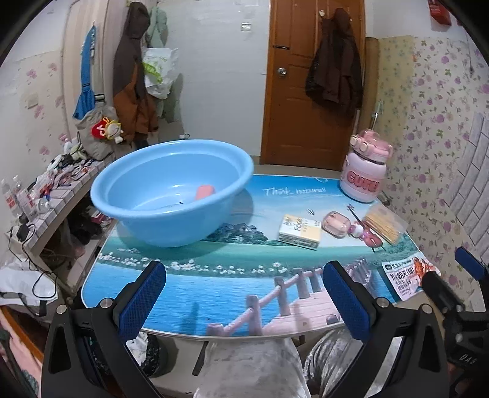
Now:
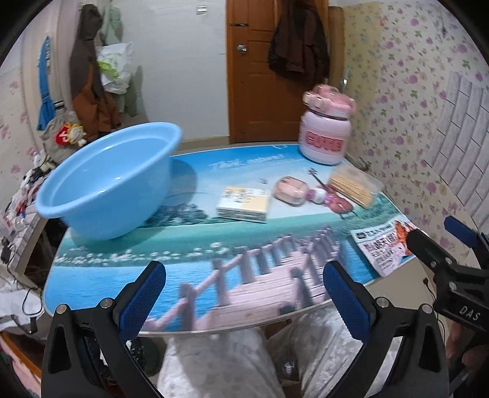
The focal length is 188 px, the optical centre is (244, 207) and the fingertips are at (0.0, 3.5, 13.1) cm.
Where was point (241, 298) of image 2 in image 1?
[298, 310]
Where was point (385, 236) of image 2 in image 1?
[405, 269]
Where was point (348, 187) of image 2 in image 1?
[380, 225]
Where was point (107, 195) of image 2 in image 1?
[188, 212]
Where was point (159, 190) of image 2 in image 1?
[225, 210]
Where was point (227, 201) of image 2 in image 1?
[288, 228]
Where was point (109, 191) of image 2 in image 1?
[192, 209]
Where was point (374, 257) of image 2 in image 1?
[397, 285]
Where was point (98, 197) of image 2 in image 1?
[178, 213]
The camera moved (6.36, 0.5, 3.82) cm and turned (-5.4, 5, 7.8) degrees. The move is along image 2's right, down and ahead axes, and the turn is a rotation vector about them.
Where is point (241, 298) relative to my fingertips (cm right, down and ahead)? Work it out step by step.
Match in image 1: (298, 310)
Lens distortion: too large to triangulate
Depth ≈ 16.6 cm
Right of the camera ≈ -0.2 cm
Down from the camera ≈ 8.7 cm
Offset = (right, down, depth) - fingertips = (-0.2, 8.7, 16.6) - (0.0, 3.5, 13.1) = (-0.2, 5.2, 3.5) cm
Between the fingers? no
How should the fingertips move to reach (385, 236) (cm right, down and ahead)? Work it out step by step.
Match in image 1: (405, 269)
Lens distortion: too large to triangulate
Depth ≈ 20.8 cm
Right of the camera ≈ 19.8 cm
Down from the camera ≈ 4.0 cm
Offset = (right, down, depth) - fingertips = (19.8, 4.0, 20.8) - (0.0, 3.5, 13.1) = (19.8, 0.5, 7.7) cm
Between the fingers? no
